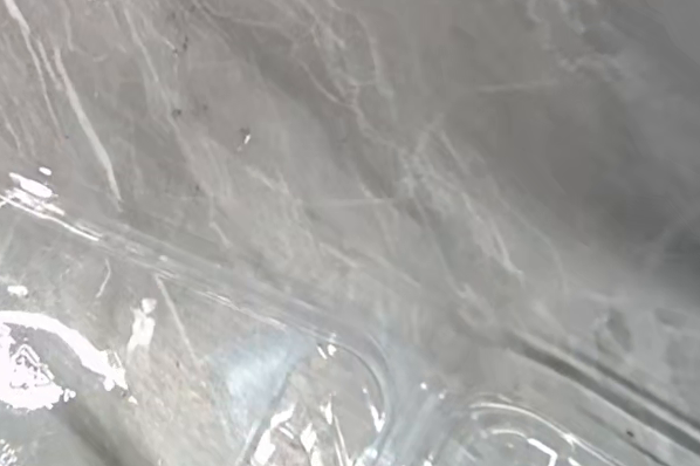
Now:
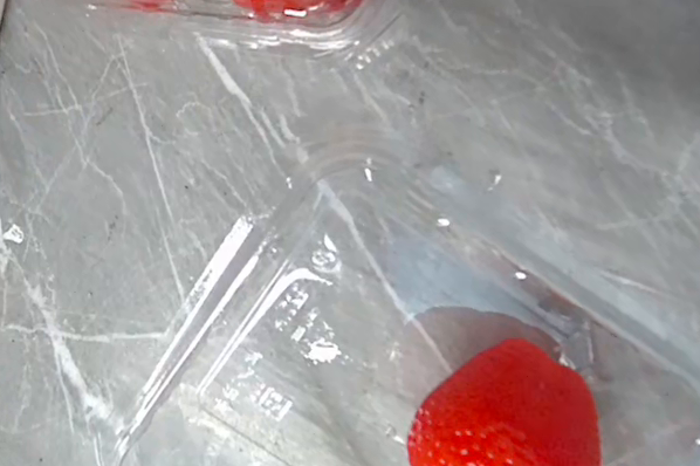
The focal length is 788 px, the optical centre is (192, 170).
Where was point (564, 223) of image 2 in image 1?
[305, 194]
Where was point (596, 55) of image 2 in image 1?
[352, 16]
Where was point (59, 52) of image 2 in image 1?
out of view
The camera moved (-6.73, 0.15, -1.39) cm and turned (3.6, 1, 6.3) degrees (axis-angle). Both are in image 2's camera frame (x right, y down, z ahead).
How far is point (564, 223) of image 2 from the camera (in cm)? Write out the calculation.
Match in image 1: (305, 194)
Lens distortion: small
With the camera's turn undone = (305, 194) rotated by (-3.6, -1, -6.3) degrees = (296, 232)
Shift in x = 296 - 564 = -268 px
Pixels from centre = 296 - 192 = 104 px
Depth = (focal length * move right - pixels from centre * move ahead) / shift = (788 * (-6.73) - 104 * (-1.39)) / (-268) = (-5303.24 - (-144.56)) / (-268) = -5158.68 / (-268) = 19.2 cm
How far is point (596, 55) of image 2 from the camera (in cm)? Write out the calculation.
Match in image 1: (352, 16)
Lens distortion: small, but non-square pixels can throw off triangulation
Depth ≈ 18.7 cm
